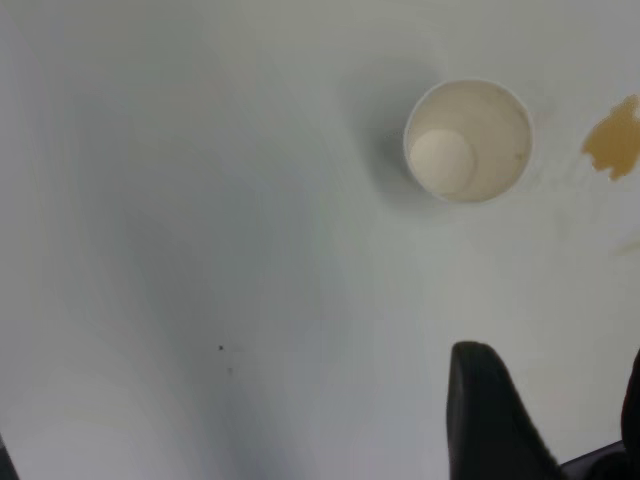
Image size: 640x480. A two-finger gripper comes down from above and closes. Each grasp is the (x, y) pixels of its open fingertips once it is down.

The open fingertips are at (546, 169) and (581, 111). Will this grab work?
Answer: No

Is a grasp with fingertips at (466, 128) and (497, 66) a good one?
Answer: Yes

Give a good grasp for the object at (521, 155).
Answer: [[473, 140], [527, 85]]

